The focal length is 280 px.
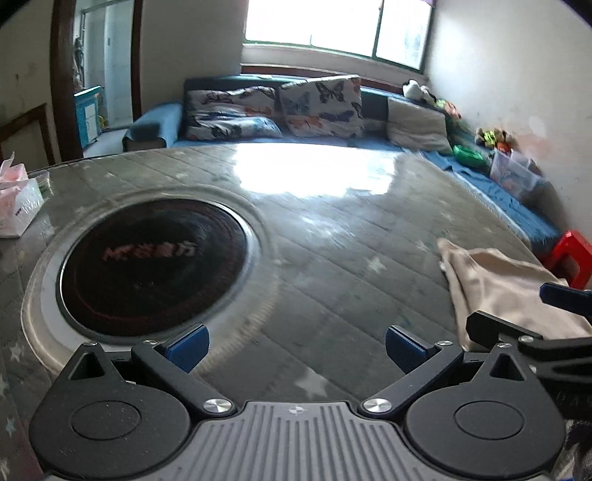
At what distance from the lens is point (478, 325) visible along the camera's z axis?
0.504 ft

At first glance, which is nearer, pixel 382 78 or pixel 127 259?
pixel 127 259

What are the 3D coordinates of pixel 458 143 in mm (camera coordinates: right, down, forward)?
(1471, -1074, 2039)

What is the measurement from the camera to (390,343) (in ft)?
0.418

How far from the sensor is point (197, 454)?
0.149 ft

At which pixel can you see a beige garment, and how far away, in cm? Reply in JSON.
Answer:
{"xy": [507, 292], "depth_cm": 25.7}

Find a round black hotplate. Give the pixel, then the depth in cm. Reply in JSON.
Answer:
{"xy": [154, 259], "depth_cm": 26.9}

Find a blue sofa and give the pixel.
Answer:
(259, 142)

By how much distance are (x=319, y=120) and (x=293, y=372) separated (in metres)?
1.946

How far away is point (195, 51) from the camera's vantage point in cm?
148.4

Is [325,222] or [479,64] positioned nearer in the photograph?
[325,222]

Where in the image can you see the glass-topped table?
(315, 237)

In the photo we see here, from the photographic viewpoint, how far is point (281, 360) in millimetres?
201

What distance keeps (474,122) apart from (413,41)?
50.94 inches

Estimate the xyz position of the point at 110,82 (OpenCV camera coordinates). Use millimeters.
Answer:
(-2840, -2686, 2756)

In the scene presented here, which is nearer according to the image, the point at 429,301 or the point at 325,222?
the point at 429,301

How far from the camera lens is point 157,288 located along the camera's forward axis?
24.1 cm

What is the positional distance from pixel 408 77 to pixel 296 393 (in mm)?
3379

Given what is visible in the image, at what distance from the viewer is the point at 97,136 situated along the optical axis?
263.5 centimetres

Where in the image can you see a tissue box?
(17,204)

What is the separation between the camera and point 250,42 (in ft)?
6.655

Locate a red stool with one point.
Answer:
(572, 255)

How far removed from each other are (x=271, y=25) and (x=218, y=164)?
2.638 m
